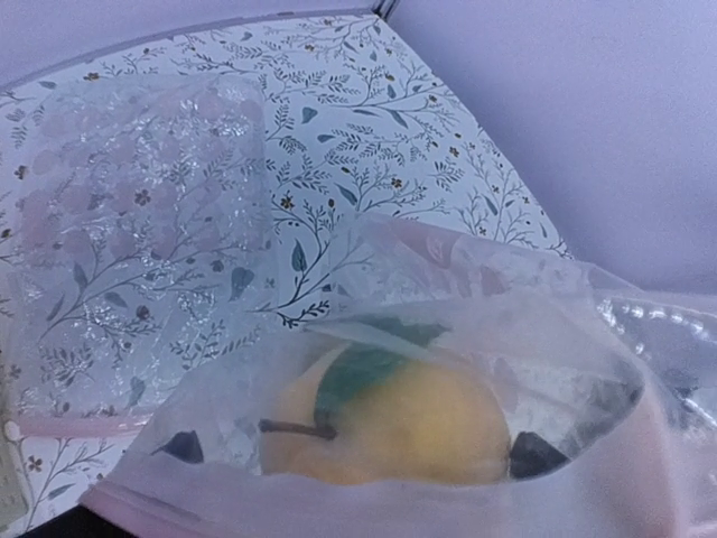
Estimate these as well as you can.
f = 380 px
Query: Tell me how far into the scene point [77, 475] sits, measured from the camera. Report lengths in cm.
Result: 20.9 centimeters.
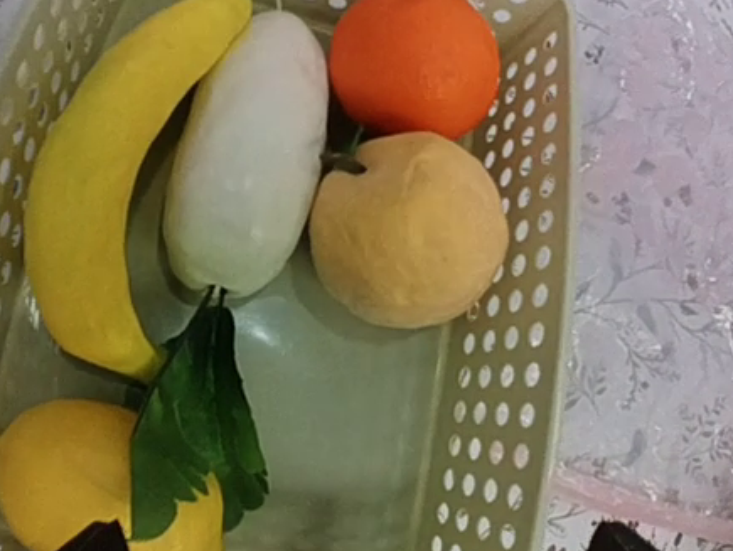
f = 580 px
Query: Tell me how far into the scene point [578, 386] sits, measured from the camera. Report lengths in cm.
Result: 29.2 centimeters.
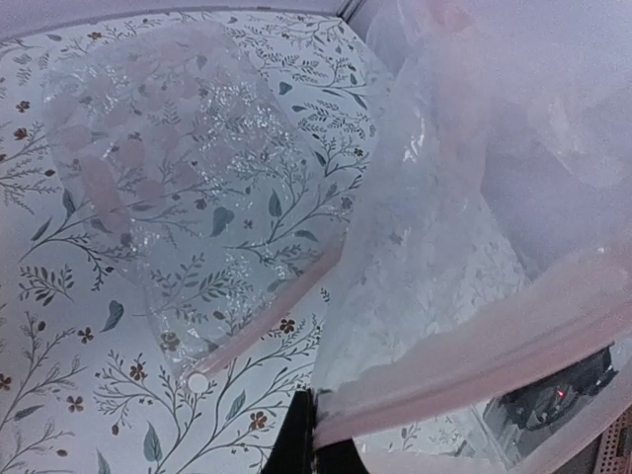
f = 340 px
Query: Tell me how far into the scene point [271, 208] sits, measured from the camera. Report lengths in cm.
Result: 33.8 centimeters.
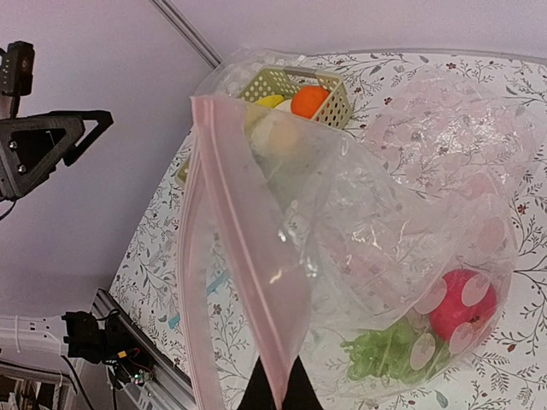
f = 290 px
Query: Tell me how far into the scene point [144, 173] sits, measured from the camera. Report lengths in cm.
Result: 71.8 centimeters.
